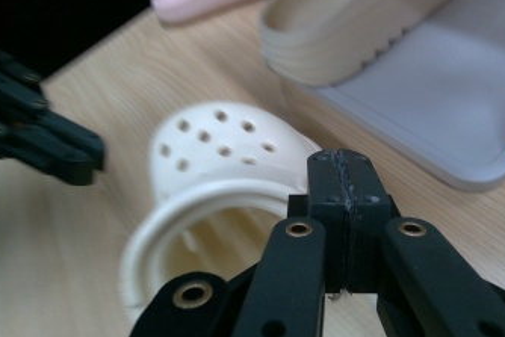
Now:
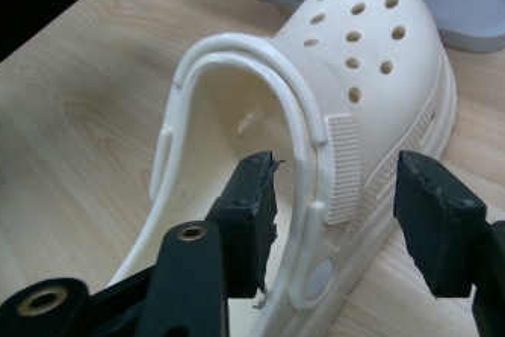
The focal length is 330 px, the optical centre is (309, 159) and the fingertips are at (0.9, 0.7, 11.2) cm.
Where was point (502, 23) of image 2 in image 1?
[490, 165]
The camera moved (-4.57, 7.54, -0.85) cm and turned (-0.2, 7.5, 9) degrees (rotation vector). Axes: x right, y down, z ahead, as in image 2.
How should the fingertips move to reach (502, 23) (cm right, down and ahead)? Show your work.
Match in image 1: (490, 165)
Lens distortion: small
Corrected for the turn = (490, 165) rotated by (0.2, -7.5, -9) degrees = (436, 140)
Disparity in y = 140 - 23 = 117 px
Pixels from centre = 140 - 159 = -19 px
Depth = (focal length * move down - pixels from centre * move ahead) / disparity = (330 * 7.54 - (-19) * (-0.85)) / 117 = (2488.2 - 16.15) / 117 = 2472.05 / 117 = 21.1 cm
Right of the camera: about 12.5 cm
Down from the camera: about -8.8 cm
From the fingertips = (right, down, depth) - fingertips = (12.5, -8.8, 21.1) - (0.9, 0.7, 11.2) = (11.6, -9.5, 9.9) cm
Between the fingers? no
